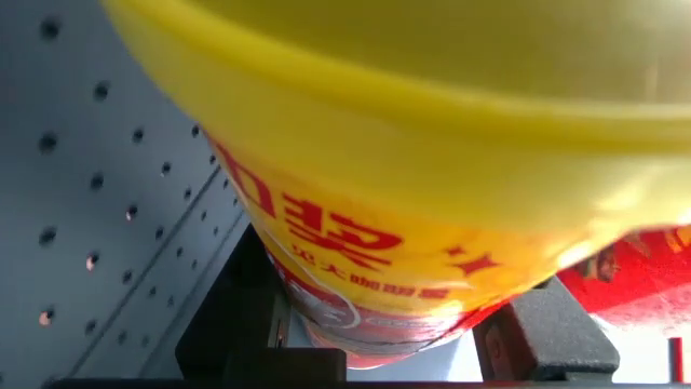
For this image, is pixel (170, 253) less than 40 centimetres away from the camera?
yep

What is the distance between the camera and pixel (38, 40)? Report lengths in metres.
0.106

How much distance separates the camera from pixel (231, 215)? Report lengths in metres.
0.246

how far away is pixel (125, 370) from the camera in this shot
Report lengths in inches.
7.5

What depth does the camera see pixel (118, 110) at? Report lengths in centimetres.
13.9

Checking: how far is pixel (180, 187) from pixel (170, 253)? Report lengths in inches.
1.5

